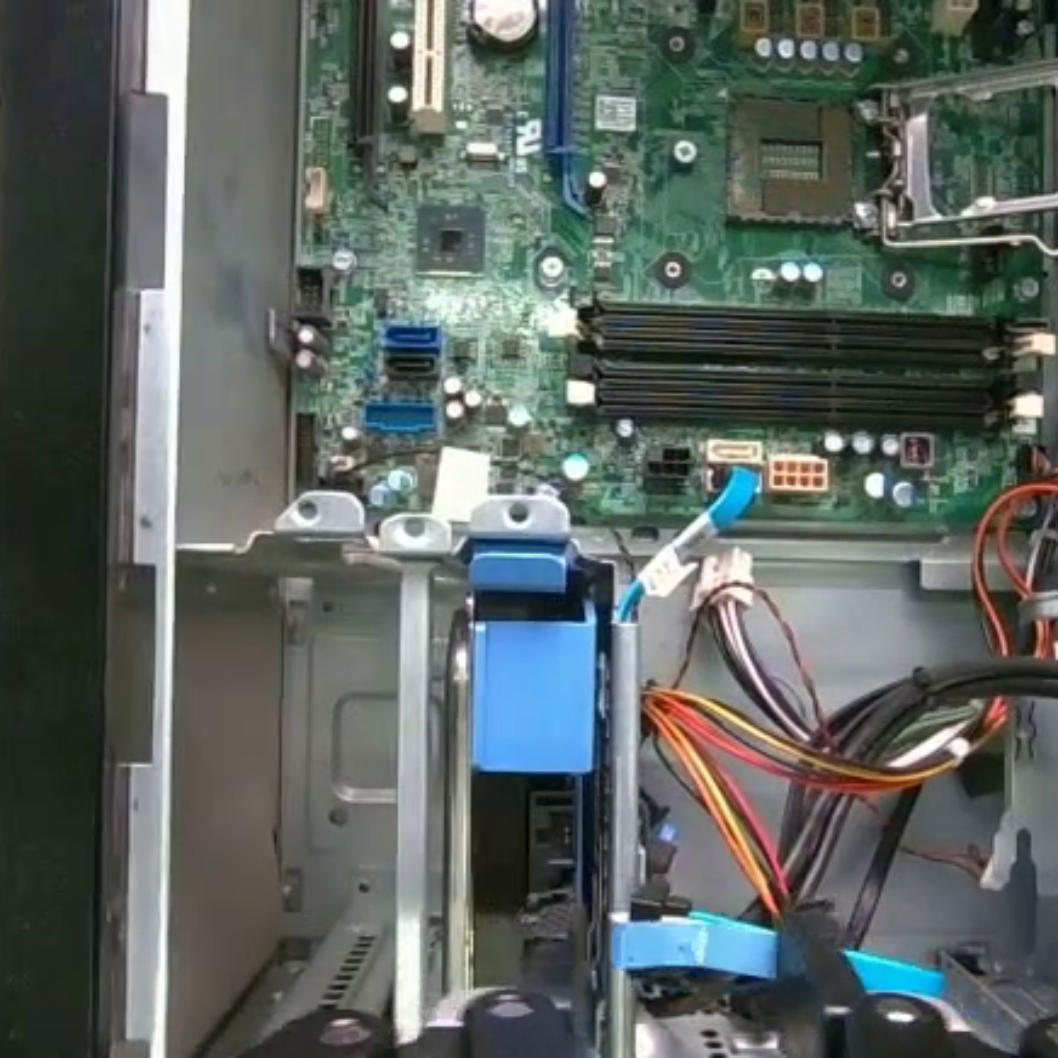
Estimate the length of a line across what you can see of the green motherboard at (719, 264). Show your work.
True span: about 24.4 cm
Endpoints: (299, 264), (1042, 264)
Apparent span = 1042 - 299 = 743 px
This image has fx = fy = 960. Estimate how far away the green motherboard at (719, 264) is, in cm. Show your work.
Distance = focal length * true span / apparent span = 960 * 24.4 / 743 = 31.5 cm
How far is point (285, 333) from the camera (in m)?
0.300
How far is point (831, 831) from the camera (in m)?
0.270
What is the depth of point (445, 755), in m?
0.172
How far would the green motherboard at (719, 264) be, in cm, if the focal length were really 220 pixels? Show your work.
Distance = focal length * true span / apparent span = 220 * 24.4 / 743 = 7.2 cm
